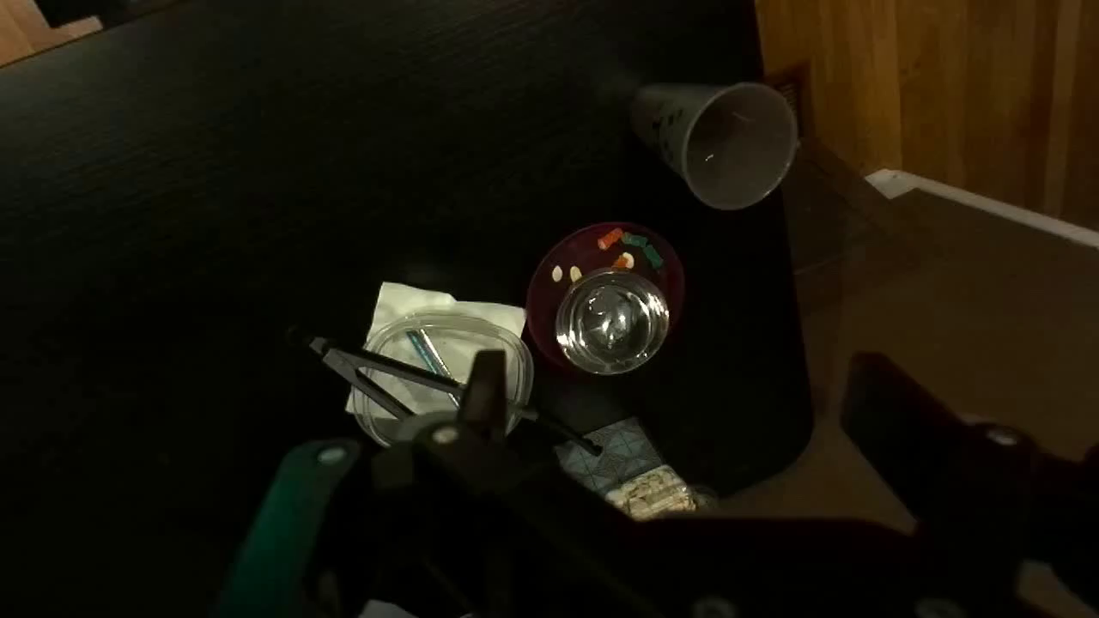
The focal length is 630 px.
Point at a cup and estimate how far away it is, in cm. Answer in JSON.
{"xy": [719, 130], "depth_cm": 58.4}
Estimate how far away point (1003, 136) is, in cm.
163.0
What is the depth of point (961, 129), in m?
1.591
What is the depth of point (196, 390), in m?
0.654
